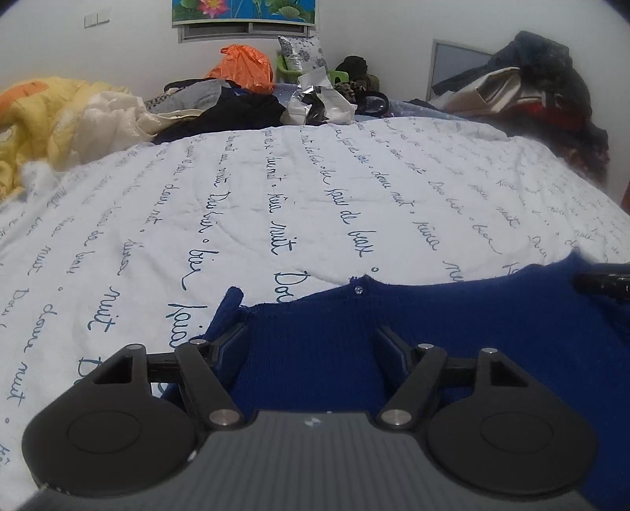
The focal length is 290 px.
Prompt: I'm trying to figure out if the sweater seen at (492, 315) or the bed seen at (276, 189) is closer to the camera. Which? Answer in a sentence.
Response: In this photo, of the sweater seen at (492, 315) and the bed seen at (276, 189), the one closer to the camera is the sweater.

Prompt: is the camera less than 10 cm away from pixel (379, 252)
Response: No

Prompt: I need to know: is pixel (133, 243) over 15 cm from the camera?
Response: Yes

Prompt: Compute the depth of pixel (218, 198) in camera coordinates. Answer in a sentence.
Response: Relative to the camera, pixel (218, 198) sits at a depth of 30.3 cm.

Prompt: How much distance separates the camera from pixel (385, 208)? Answer in a sentence.
Response: Pixel (385, 208) appears at a camera distance of 29.2 cm.

Prompt: what is distance of pixel (252, 285) to the camera
Answer in a sentence.
Response: Looking through the camera, pixel (252, 285) is about 20.1 cm away.

Prompt: Estimate depth: pixel (549, 337). Answer in a sentence.
Response: In camera coordinates, pixel (549, 337) has a depth of 14.6 cm.

